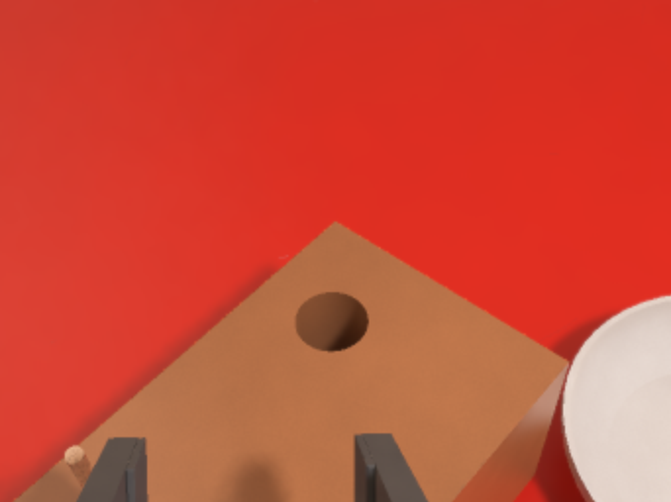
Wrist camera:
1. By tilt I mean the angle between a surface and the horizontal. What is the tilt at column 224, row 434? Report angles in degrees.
0
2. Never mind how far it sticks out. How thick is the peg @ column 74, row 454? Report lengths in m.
0.004
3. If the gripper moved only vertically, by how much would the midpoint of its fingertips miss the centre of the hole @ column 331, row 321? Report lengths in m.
0.081
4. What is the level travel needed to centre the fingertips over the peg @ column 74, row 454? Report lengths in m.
0.045
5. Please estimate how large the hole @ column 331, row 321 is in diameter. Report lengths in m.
0.022
